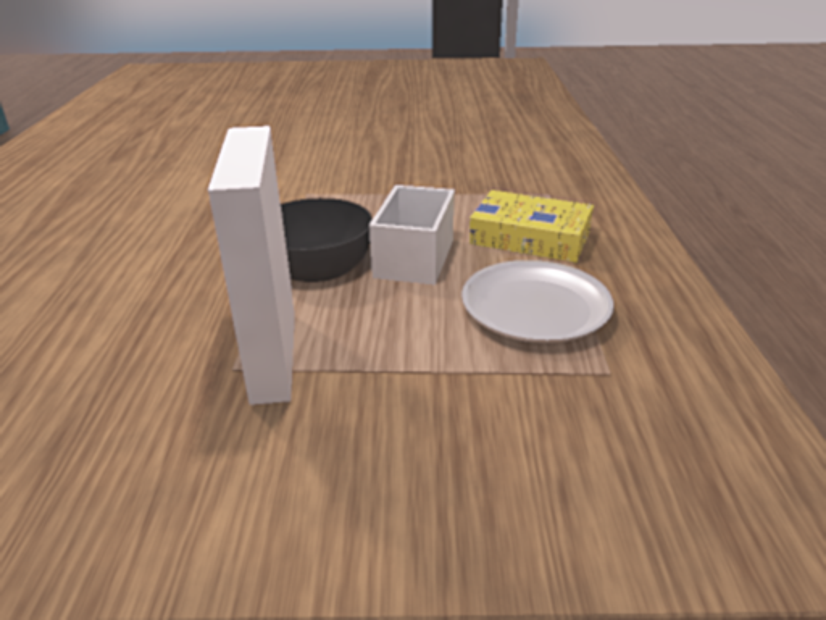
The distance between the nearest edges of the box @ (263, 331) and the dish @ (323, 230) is 4.5 cm.
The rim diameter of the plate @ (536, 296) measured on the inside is 14.0 cm.
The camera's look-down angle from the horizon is 33 deg.
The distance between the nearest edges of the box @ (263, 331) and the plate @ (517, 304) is 16.8 cm.
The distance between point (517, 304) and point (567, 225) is 13.8 cm.
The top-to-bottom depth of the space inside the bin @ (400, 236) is 6.1 cm.
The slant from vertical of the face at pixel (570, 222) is 90 deg.
